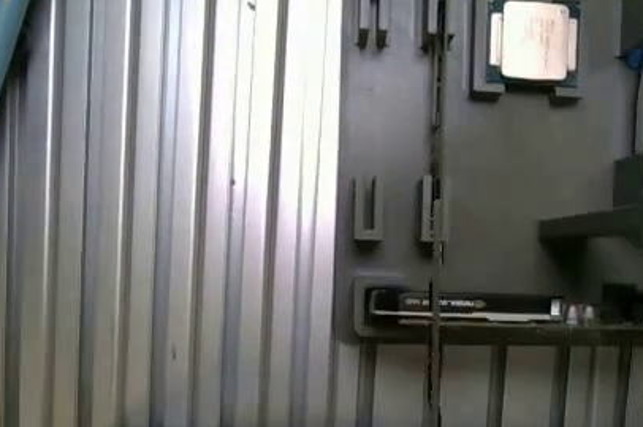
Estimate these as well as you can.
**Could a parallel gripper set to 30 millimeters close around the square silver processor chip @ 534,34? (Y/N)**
N

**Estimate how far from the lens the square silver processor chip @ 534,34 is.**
About 13.4 inches from the camera.

